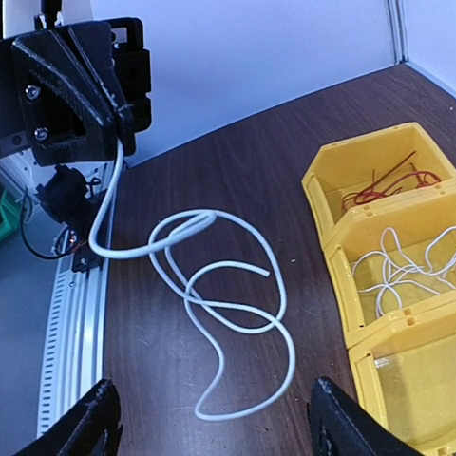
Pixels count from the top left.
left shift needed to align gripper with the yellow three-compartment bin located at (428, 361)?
no
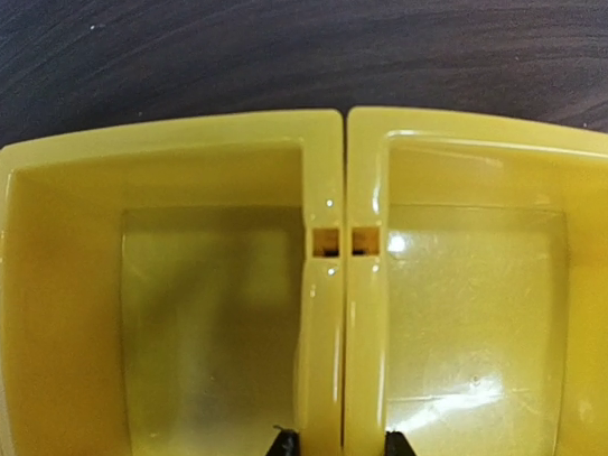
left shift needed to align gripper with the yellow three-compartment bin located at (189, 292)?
yes
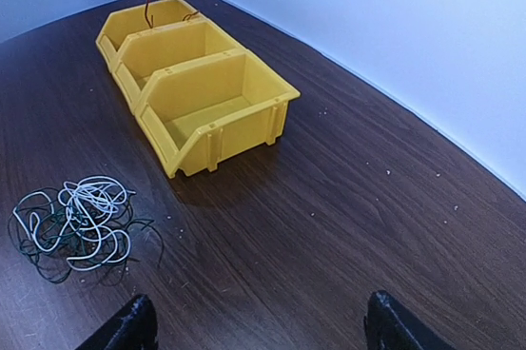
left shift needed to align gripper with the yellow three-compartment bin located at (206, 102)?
yes
